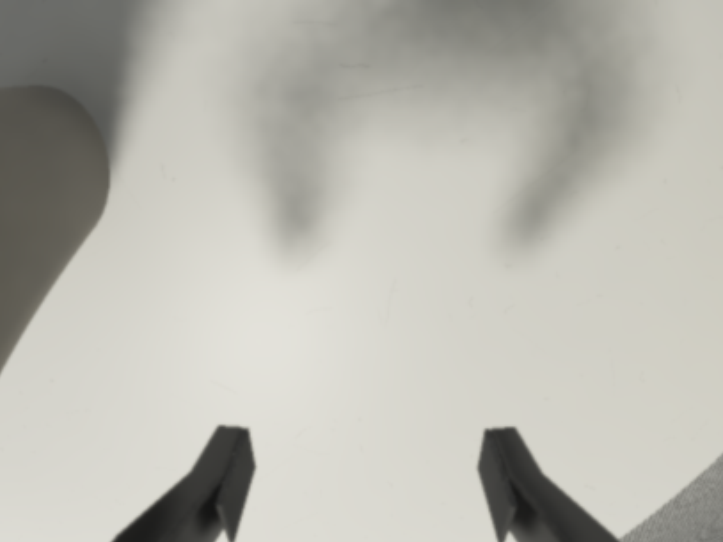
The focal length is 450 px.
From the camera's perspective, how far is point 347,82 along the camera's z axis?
0.125m

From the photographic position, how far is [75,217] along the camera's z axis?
0.111 meters

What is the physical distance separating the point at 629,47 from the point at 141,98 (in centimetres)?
15.7

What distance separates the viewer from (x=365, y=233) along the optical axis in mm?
148

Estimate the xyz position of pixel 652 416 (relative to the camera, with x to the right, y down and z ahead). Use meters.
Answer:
(0.160, 0.076, 0.198)

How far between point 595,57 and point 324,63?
0.085 m

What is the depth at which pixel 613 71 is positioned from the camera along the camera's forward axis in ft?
0.393

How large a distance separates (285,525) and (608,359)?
0.674 feet

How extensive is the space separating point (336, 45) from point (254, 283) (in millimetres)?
85

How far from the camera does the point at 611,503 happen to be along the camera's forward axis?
0.242 metres

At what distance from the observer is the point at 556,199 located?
14.2cm

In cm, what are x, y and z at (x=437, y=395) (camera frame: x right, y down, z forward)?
(3.3, 5.3, 18.4)

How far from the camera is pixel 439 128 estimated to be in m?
0.132

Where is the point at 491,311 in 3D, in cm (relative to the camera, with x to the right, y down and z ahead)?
(4.9, 1.5, 16.4)

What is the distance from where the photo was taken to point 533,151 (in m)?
0.134

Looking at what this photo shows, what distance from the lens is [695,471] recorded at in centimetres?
23.3

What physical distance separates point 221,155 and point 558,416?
0.186 meters
